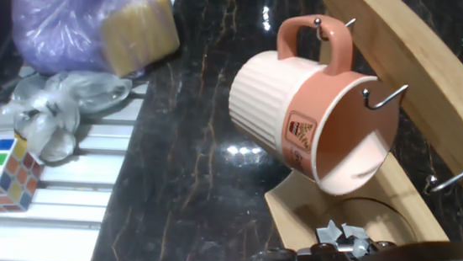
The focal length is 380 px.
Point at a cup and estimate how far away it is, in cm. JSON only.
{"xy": [307, 114], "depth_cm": 23.5}
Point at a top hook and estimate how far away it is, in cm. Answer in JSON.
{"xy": [318, 23], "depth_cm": 23.2}
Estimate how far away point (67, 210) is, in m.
0.39
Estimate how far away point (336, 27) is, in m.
0.23
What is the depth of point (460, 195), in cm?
40.2
